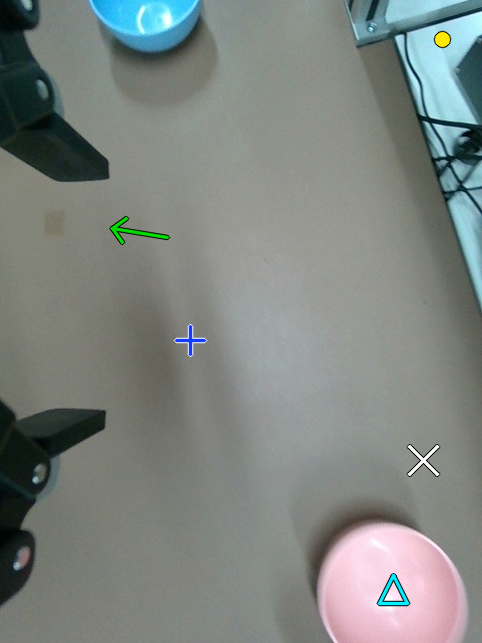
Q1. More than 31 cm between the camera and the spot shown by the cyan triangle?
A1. yes

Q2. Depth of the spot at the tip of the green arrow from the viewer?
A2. about 46.6 cm

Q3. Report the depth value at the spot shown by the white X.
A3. about 42.6 cm

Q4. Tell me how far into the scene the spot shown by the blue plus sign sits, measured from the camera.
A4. about 44.9 cm

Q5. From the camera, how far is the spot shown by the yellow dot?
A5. about 47.0 cm

